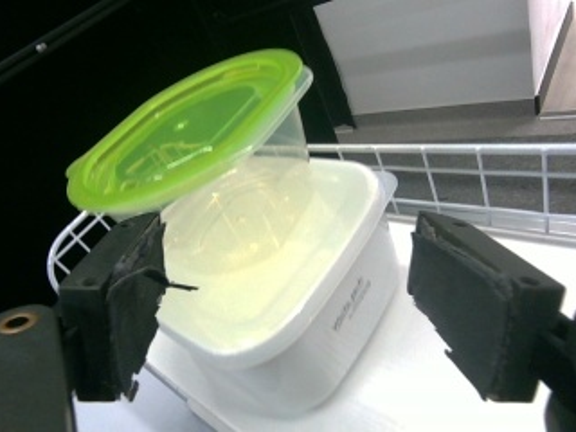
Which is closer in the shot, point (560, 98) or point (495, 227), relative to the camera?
point (495, 227)

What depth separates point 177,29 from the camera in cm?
119.2

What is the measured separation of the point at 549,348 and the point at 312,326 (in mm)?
89

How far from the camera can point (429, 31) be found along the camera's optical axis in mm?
1493

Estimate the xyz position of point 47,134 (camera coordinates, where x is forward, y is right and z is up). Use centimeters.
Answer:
(99.0, -64.2, 21.9)

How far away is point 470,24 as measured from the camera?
141.5 centimetres

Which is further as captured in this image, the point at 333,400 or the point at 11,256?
the point at 11,256

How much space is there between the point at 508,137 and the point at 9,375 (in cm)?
168.3

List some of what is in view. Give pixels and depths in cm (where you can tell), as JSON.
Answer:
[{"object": "green lid", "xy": [189, 126]}, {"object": "white lidded container", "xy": [279, 270], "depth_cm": 16.2}]

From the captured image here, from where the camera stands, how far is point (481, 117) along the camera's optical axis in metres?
1.620

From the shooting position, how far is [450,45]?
149.8 centimetres

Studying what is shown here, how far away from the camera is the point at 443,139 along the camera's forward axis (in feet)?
5.278

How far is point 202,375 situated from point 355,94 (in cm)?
181.5

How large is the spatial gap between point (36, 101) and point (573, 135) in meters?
1.645

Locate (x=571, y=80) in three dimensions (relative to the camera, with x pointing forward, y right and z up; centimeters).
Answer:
(154.9, 105.4, 50.9)

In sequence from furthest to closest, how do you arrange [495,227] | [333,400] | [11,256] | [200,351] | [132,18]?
1. [132,18]
2. [11,256]
3. [495,227]
4. [333,400]
5. [200,351]

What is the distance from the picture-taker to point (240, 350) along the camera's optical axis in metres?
0.139

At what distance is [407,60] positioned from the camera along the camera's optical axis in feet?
5.315
